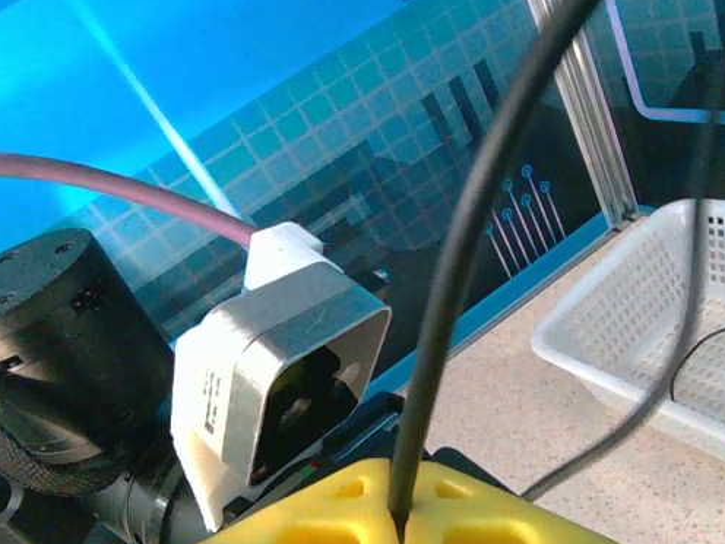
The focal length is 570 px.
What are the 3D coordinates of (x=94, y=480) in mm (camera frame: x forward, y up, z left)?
(199, -71, 92)

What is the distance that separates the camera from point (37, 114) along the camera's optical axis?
604 mm

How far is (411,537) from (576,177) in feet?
2.84

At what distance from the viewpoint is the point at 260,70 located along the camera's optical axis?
0.66m

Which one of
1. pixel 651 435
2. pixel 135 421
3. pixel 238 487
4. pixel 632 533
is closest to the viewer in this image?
pixel 238 487

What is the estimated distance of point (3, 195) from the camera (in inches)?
24.23

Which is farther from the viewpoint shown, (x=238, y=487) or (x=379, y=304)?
(x=238, y=487)

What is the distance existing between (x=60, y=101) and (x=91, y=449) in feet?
1.74

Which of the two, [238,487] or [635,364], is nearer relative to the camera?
[238,487]

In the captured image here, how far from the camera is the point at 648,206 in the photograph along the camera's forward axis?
2.779ft

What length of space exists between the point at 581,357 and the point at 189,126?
1.623 ft

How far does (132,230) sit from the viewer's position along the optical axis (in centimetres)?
66.7

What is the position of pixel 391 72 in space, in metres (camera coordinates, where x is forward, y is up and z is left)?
(0.712, 0.247, -0.036)

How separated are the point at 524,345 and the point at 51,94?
1.974ft

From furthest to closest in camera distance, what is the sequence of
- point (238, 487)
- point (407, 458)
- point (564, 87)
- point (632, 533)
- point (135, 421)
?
point (564, 87) → point (632, 533) → point (135, 421) → point (238, 487) → point (407, 458)

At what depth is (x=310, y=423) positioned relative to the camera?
15.9 centimetres

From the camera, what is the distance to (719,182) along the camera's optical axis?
0.69 metres

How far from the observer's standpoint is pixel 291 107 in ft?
2.25

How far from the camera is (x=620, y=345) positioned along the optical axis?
0.60m

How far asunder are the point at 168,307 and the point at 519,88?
2.298 ft

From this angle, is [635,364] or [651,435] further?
[635,364]

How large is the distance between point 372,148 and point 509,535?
68.9 centimetres

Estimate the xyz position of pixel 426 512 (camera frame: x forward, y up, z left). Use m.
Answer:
(0.072, -0.031, -0.008)
